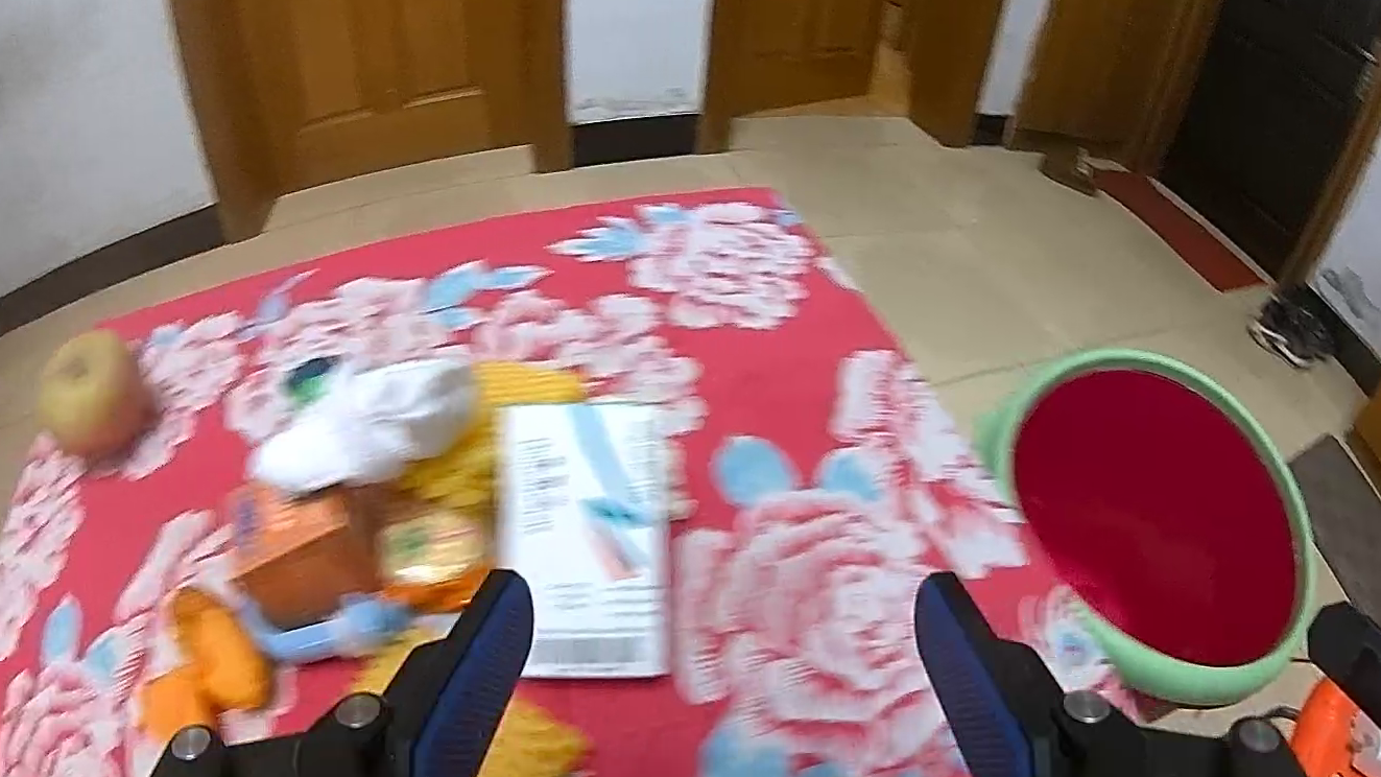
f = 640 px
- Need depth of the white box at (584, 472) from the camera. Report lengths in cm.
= 19.6
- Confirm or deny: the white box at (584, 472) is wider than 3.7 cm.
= yep
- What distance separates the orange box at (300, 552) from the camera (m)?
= 0.174
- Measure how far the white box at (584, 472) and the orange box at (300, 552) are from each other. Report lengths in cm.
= 10.3
